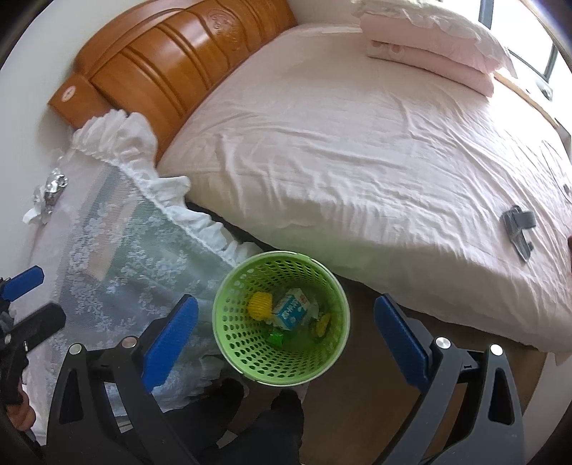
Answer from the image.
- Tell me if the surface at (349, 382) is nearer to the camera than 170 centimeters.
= Yes
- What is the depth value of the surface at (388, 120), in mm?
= 546
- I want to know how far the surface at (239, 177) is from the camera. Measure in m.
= 0.562
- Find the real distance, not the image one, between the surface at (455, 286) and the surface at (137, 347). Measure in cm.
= 56.9
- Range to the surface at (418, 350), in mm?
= 64
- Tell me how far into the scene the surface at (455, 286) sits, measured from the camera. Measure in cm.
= 39.5
